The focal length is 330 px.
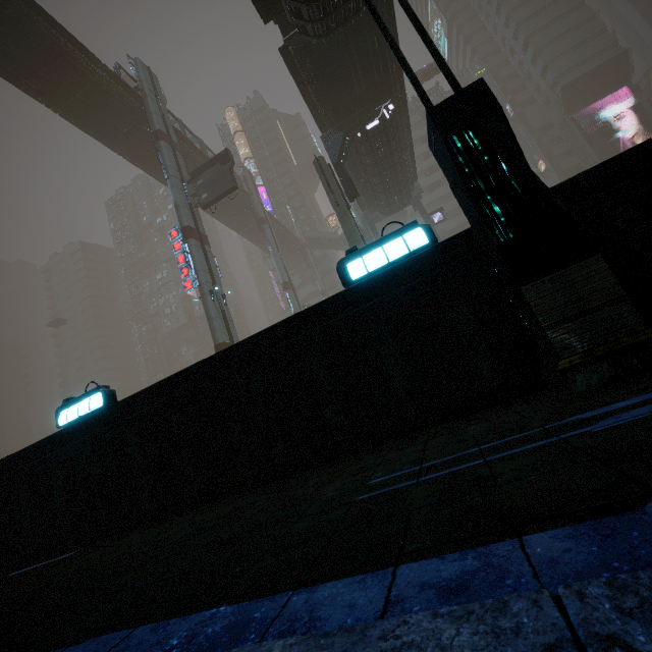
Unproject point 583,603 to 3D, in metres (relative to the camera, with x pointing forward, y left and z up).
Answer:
(0.68, -0.53, -0.58)

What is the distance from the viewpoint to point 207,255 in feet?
76.8

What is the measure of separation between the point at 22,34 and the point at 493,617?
3384 centimetres

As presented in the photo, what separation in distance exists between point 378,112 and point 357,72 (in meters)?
3.10

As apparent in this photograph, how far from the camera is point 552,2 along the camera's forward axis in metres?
51.6

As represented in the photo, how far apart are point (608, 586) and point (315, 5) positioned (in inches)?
647

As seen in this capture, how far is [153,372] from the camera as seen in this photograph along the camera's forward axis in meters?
74.0

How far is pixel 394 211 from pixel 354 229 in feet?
46.5

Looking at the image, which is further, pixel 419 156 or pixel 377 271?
pixel 419 156

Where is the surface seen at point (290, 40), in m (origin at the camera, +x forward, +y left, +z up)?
(16.09, 1.74, 14.11)

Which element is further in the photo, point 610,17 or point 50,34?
point 610,17

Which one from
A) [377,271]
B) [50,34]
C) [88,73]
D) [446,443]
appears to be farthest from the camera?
[88,73]

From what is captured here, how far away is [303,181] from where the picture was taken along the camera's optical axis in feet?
247

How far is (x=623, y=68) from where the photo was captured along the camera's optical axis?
1903 inches

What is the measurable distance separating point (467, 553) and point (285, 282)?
37149 millimetres

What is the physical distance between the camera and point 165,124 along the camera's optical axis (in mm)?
26375

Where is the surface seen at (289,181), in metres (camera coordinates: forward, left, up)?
(67.94, 7.54, 30.04)

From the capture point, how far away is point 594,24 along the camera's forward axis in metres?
49.0

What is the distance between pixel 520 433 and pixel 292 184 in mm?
74029

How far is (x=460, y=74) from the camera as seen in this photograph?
59688 mm

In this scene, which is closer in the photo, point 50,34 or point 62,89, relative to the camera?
point 50,34

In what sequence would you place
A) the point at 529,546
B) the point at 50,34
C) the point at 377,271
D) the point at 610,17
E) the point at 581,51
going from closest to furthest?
the point at 529,546 → the point at 377,271 → the point at 50,34 → the point at 581,51 → the point at 610,17

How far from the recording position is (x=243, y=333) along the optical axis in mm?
77688
